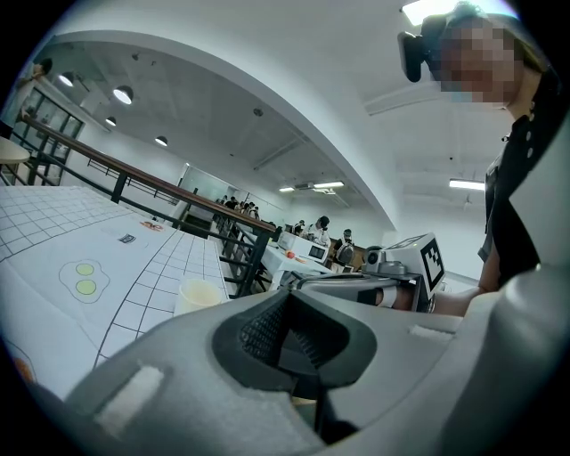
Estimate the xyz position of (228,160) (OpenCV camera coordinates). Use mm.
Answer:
(-2348, -2611, 4860)

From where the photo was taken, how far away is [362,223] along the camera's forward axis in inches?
161.08

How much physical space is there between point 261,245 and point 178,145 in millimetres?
5695

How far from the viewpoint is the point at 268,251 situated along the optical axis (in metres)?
1.42

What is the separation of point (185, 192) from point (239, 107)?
3366 mm

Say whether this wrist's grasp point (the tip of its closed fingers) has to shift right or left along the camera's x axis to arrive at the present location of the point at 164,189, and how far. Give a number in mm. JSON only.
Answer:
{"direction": "left", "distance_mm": 855}

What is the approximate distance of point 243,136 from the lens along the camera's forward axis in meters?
3.92

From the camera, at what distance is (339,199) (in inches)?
182.33

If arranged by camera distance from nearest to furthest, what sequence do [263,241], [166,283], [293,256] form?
[166,283]
[263,241]
[293,256]

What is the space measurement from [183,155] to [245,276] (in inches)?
218.04

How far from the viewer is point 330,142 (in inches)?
53.49

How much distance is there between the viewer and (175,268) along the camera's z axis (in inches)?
13.78

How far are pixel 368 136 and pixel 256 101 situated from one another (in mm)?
2505

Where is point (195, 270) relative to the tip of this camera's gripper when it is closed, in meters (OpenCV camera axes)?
(-0.329, 0.105, 0.298)

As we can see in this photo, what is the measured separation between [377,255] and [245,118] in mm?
4286

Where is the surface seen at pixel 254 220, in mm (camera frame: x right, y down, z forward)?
(-279, -44, 1129)

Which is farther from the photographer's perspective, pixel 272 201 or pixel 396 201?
pixel 272 201

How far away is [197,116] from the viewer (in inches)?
126.81

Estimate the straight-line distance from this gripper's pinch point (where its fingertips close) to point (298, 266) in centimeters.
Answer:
122.4

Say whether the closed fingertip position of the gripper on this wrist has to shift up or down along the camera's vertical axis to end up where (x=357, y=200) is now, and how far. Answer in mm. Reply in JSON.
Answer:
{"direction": "up", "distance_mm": 943}

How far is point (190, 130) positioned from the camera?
3870 mm

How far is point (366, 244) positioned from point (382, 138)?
2.91 meters

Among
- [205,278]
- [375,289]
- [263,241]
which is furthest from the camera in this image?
[263,241]

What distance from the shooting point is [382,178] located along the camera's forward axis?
2.25 meters

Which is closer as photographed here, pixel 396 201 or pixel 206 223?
pixel 396 201

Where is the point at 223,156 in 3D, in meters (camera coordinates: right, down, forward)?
(-2.543, -2.768, 4.733)

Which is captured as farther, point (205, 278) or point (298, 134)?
point (298, 134)
